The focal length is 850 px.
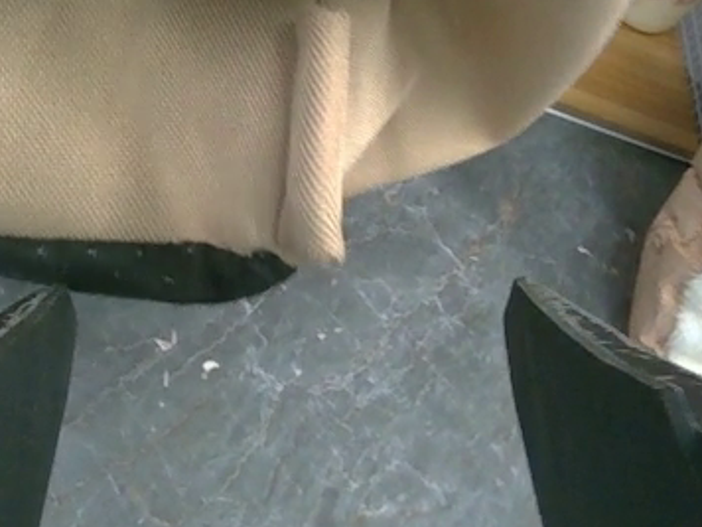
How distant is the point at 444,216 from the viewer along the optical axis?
533 mm

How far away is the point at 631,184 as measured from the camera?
61.6 centimetres

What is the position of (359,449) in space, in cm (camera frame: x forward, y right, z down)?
(43.5, 0.3, 9.2)

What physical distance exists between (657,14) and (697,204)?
0.255m

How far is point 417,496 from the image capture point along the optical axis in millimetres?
435

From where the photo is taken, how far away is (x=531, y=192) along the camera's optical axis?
0.573 metres

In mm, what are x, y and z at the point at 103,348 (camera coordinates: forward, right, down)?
(406, -119, 40)

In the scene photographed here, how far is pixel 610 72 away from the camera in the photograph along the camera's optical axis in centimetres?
65.2

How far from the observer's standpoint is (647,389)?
9.9 cm

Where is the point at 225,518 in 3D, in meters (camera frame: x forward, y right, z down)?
(0.393, -0.058, 0.115)

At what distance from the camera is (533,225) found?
55.8 cm

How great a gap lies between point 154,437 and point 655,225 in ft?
1.006

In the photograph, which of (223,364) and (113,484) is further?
(223,364)

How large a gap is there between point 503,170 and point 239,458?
0.898ft

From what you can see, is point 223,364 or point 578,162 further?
point 578,162

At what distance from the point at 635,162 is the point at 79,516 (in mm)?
454

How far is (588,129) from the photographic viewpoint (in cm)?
62.7

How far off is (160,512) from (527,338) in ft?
0.937

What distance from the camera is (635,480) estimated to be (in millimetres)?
97

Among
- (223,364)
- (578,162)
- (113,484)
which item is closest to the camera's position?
(113,484)

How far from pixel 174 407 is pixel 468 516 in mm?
157

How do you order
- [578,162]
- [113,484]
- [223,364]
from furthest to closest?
[578,162] → [223,364] → [113,484]
